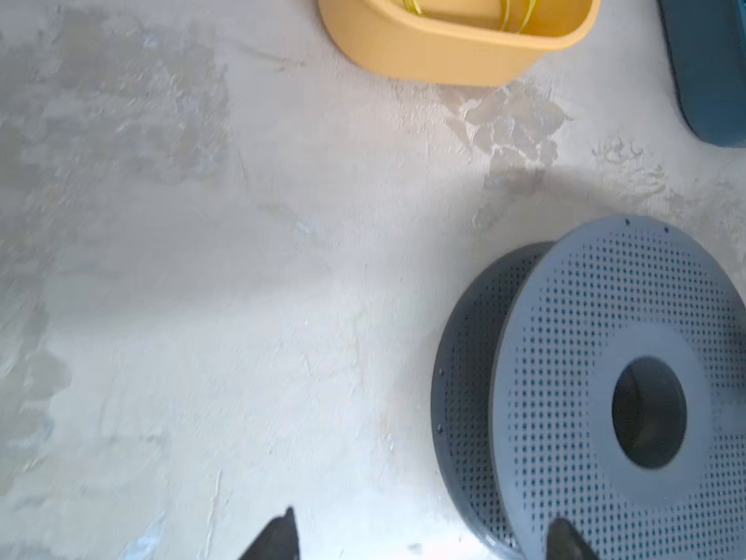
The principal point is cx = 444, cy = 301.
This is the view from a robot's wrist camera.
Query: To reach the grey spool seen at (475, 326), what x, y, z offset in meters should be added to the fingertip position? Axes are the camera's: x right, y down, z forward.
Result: 0.034, -0.031, 0.179
